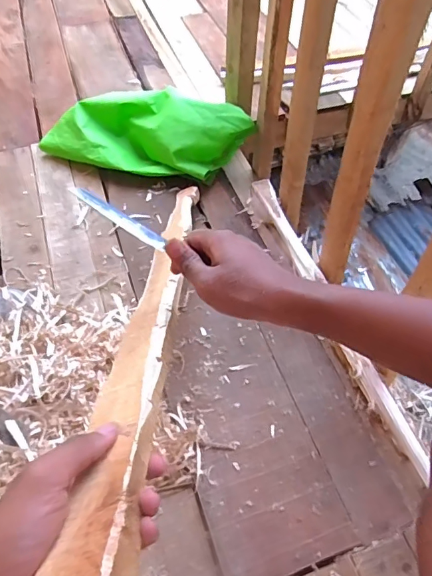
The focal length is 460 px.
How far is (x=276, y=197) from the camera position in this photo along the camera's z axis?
988 mm

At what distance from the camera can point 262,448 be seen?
2.309 ft

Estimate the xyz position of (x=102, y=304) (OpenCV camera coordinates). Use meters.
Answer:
(-0.214, 0.032, 0.867)

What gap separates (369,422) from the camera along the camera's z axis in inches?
28.90

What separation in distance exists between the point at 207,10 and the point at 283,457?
1.627 metres

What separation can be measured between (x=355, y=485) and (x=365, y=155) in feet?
1.632

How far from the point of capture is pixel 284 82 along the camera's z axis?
37.60 inches

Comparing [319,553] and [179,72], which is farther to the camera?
[179,72]

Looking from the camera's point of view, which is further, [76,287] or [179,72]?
[179,72]

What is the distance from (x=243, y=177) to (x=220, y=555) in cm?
81.2

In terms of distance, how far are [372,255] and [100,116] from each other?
3.017 feet

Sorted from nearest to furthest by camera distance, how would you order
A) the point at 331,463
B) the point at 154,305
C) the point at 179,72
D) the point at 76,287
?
the point at 154,305 < the point at 331,463 < the point at 76,287 < the point at 179,72

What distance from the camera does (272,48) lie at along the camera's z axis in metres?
0.937

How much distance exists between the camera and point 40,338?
779 mm

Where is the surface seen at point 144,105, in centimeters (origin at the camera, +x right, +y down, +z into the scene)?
(-17.6, -45.1, 113.5)

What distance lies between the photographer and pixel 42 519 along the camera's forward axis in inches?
9.70

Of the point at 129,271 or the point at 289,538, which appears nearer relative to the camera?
the point at 289,538

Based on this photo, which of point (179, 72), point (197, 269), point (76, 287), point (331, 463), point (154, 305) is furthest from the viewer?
point (179, 72)

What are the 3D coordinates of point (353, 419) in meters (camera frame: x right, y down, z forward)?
(0.218, 0.209, 0.732)

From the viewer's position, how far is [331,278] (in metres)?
0.835

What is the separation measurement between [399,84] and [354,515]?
601mm

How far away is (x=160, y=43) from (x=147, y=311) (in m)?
1.411

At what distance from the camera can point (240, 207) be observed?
3.465ft
